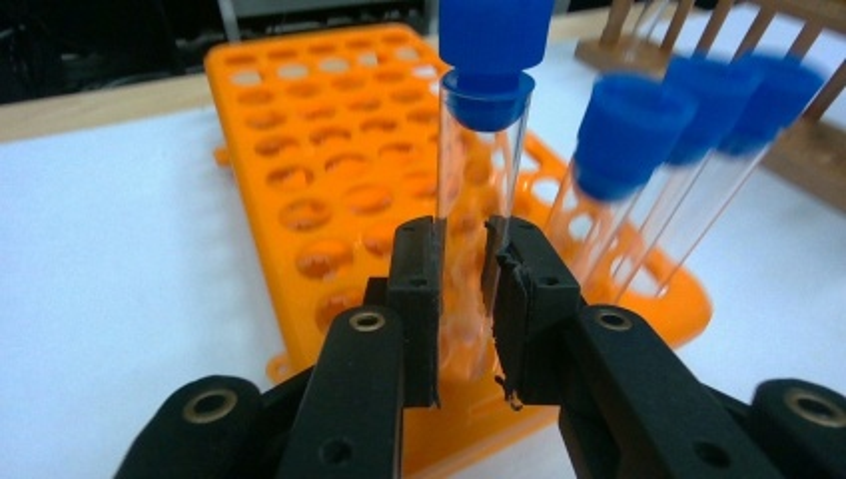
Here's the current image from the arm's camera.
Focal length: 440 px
The width across the blue cap at (x=639, y=114) works out to 0.015m.
The estimate for the length of the blue cap at (x=639, y=114) is 0.022m.
From the look of it, the blue cap at (x=639, y=114) is 0.069m from the camera.
